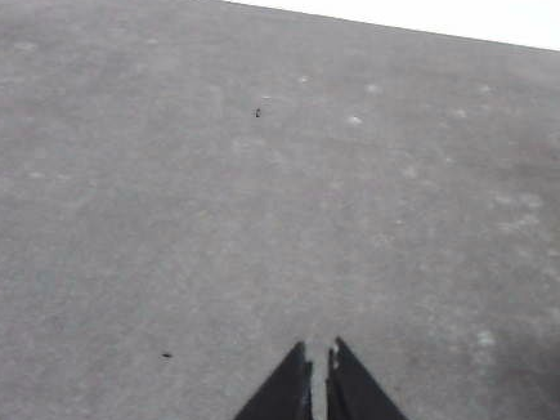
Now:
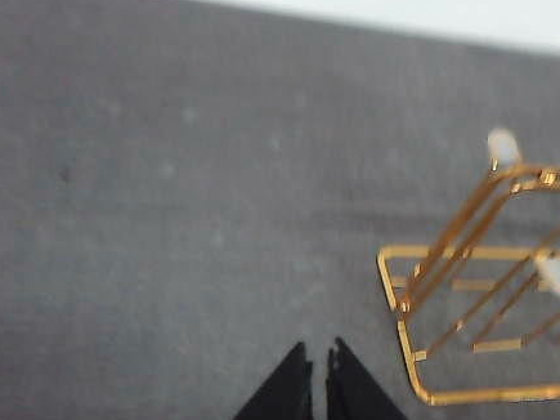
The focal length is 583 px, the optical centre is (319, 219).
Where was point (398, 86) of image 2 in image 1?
out of view
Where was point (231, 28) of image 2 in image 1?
[408, 44]
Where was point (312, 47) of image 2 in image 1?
[489, 59]
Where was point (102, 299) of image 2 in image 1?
[291, 198]
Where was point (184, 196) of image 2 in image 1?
[372, 138]
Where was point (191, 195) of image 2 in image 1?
[378, 138]
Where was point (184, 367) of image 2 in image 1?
[382, 261]
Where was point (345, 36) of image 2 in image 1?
[523, 56]
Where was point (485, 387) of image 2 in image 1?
out of view
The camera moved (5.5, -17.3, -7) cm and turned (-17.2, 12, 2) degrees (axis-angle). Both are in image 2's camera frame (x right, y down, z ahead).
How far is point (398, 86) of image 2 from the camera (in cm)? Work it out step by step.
In image 1: out of view, so can't triangulate
Depth ≈ 64.8 cm
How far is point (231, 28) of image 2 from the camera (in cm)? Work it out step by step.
In image 1: (408, 44)
Lens distortion: small
With the camera's turn undone = (408, 44) rotated by (17.2, -12, -2) degrees = (278, -172)
Shift in y = -172 - 28 = -200 px
Pixels from centre = -172 - 219 = -391 px
Depth = (focal length · move down - pixels from centre · move ahead) / shift = (583 · (-17.3) - (-391) · (-7)) / (-200) = (-10085.9 - 2737) / (-200) = -12822.9 / (-200) = 64.1 cm
